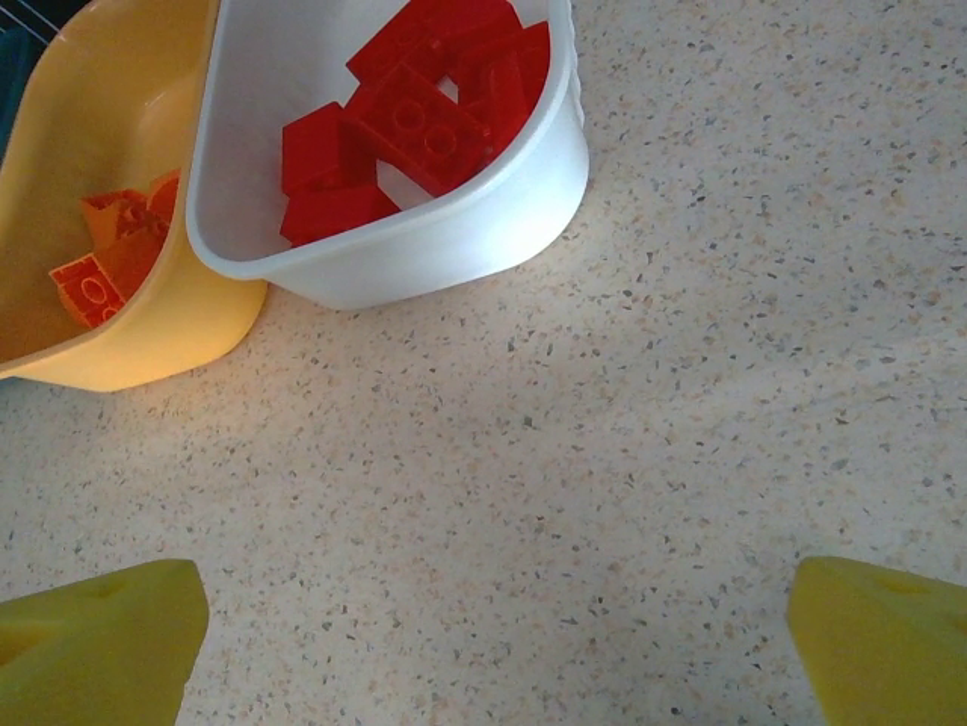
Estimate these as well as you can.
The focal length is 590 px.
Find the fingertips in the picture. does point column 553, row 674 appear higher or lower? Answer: Point column 553, row 674 is lower in the picture.
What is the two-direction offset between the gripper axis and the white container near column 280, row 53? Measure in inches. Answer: Shift 4.3 in left and 3.3 in up.
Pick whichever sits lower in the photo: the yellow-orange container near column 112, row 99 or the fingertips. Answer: In the photo, the fingertips appear lower than the yellow-orange container near column 112, row 99.
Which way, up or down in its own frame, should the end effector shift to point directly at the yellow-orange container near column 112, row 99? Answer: It's up in the gripper's frame.
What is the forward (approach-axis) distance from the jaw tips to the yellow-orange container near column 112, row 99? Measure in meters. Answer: Around 0.356 m forward.
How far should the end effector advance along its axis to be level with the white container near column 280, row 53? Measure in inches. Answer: 10.8 in in the pointing direction.
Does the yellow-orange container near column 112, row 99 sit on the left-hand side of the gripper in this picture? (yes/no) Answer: Yes
